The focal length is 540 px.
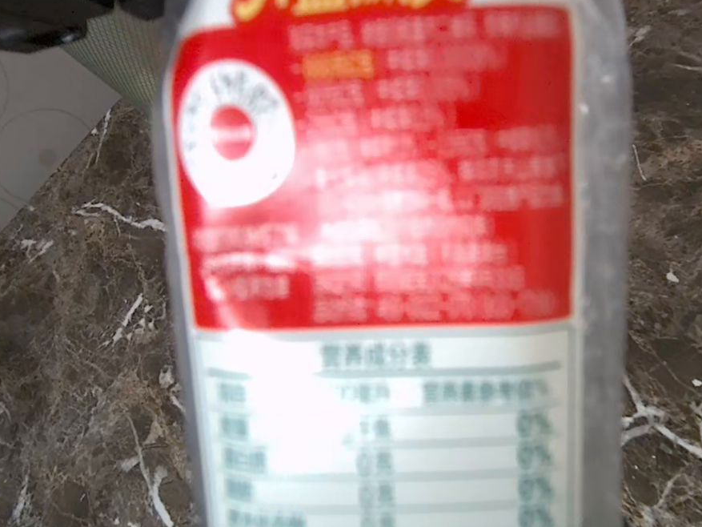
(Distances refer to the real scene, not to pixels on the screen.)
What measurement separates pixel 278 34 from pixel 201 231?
2.2 centimetres

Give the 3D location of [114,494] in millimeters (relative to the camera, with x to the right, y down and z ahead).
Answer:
(-155, 143, 403)

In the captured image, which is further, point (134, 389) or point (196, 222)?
point (134, 389)

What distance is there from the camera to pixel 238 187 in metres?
0.06

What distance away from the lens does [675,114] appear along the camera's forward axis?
324 mm

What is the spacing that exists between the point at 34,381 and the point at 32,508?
0.10 metres

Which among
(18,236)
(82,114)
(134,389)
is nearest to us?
(134,389)

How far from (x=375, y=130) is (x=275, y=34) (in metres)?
0.01

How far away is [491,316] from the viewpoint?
0.186 ft

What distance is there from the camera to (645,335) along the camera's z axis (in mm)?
283

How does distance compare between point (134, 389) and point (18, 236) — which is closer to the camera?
point (134, 389)

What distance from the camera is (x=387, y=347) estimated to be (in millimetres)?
59

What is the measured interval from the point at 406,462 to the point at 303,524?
0.01 m

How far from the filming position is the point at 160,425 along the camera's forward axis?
409mm

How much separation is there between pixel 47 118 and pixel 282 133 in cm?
67.8

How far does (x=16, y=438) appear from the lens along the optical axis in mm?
467

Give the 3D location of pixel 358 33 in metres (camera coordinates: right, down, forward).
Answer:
(0.001, -0.022, 0.055)

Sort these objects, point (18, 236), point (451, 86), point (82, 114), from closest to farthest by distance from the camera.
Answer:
point (451, 86) < point (18, 236) < point (82, 114)

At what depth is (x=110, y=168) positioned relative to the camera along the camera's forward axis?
22.27 inches

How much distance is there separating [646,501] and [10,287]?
551mm

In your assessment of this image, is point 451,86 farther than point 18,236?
No

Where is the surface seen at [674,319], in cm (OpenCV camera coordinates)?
(18.1, 2.9, 27.9)

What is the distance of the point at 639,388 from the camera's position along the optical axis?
27.5 cm
